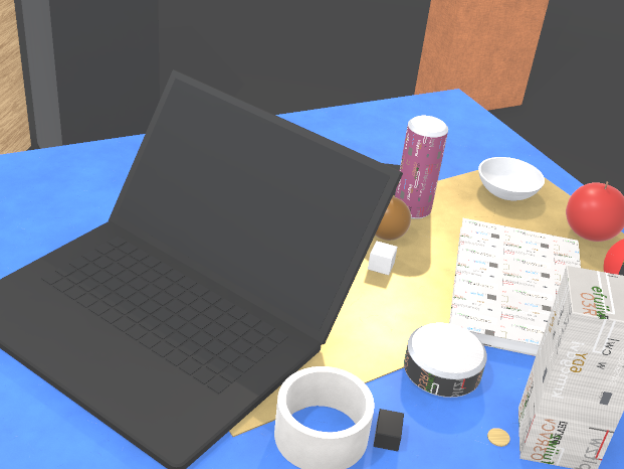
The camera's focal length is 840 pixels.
Does the cube at [382, 258] lie farther from the camera than the spot at pixel [273, 370]?
Answer: Yes.
depth of the ball at [394, 220]
In centimetres, please. Tell me briefly.
Answer: About 105.2 centimetres from the camera.
Give me the depth of the spot at pixel [374, 445]. In centimetres, please. Tell me briefly.
Answer: Maybe 80.8 centimetres.
Which is closer to the camera if you compare the spot at pixel [175, 247] and the spot at pixel [529, 224]? Tell me briefly.
Answer: Going with the spot at pixel [175, 247].
